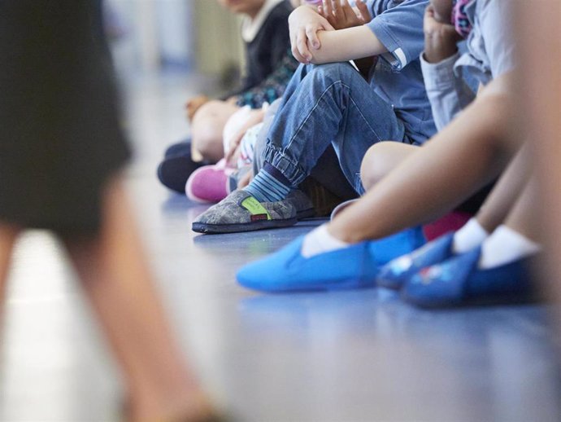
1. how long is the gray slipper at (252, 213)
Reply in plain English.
At full length, the gray slipper at (252, 213) measures close to 0.18 m.
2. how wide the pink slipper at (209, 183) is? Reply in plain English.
The pink slipper at (209, 183) measures 0.07 m across.
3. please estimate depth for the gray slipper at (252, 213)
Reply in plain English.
The photo places the gray slipper at (252, 213) at a depth of 2.11 m.
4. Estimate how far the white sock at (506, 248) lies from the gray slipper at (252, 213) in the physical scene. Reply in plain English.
Between the gray slipper at (252, 213) and the white sock at (506, 248), the distance is 0.68 m.
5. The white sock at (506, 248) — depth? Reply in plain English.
The camera's distance to the white sock at (506, 248) comes out to 1.49 m.
